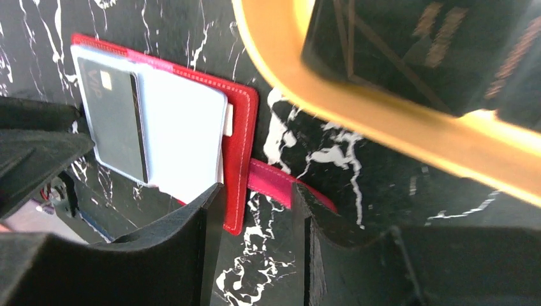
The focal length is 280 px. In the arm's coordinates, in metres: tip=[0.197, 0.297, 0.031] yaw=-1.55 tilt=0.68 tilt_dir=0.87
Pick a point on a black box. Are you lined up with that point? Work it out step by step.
Black box: at (409, 44)
Going straight down, the gripper lands at: (270, 176)
Error right in the image ≈ 0.062 m
Error up in the image ≈ 0.076 m
Image right, in the arm's axes = (cos(yaw), sin(yaw)) = (cos(-1.55), sin(-1.55)) = (0.021, -1.000)
Image up, in the arm's axes = (-sin(yaw), cos(yaw)) = (1.000, 0.021)
Move = error right × image right + error up × image up = 0.062 × (0.021, -1.000) + 0.076 × (1.000, 0.021) = (0.077, -0.060) m
Target = tip + move = (0.197, 0.297) + (0.077, -0.060) = (0.274, 0.237) m
Length of the move = √(0.077² + (-0.060)²) = 0.098 m
Lined up (within 0.02 m)? 0.098 ≥ 0.02, so no
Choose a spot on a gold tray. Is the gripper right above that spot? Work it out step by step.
Gold tray: at (383, 121)
Going straight down, the gripper lands at: (270, 176)
Error right in the image ≈ 0.060 m
Error up in the image ≈ 0.054 m
Image right, in the arm's axes = (cos(yaw), sin(yaw)) = (cos(-1.55), sin(-1.55)) = (0.021, -1.000)
Image up, in the arm's axes = (-sin(yaw), cos(yaw)) = (1.000, 0.021)
Move = error right × image right + error up × image up = 0.060 × (0.021, -1.000) + 0.054 × (1.000, 0.021) = (0.055, -0.059) m
Target = tip + move = (0.197, 0.297) + (0.055, -0.059) = (0.252, 0.238) m
Length of the move = √(0.055² + (-0.059)²) = 0.081 m
Lined up (within 0.02 m)? 0.081 ≥ 0.02, so no
